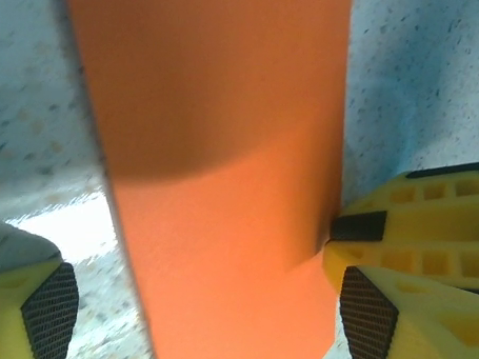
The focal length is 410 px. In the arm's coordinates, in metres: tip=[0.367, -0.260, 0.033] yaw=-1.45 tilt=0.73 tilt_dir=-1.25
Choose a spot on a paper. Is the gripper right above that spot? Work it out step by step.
Paper: at (214, 154)
Where the gripper would land: (155, 240)
Gap right in the picture ≈ 0.020 m
Gap up in the picture ≈ 0.019 m
Picture right, in the arm's axes = (cos(yaw), sin(yaw)) = (cos(-1.45), sin(-1.45)) = (0.121, -0.993)
Picture up, in the arm's axes = (-sin(yaw), cos(yaw)) = (0.993, 0.121)
Move = gap right * picture right + gap up * picture up = 0.020 * (0.121, -0.993) + 0.019 * (0.993, 0.121) = (0.021, -0.018) m
Target = tip + move = (0.367, -0.260) + (0.021, -0.018) = (0.388, -0.278) m
Distance to move = sqrt(0.021^2 + (-0.018)^2) = 0.028 m
Lined up (within 0.02 m)? 0.028 >= 0.02, so no
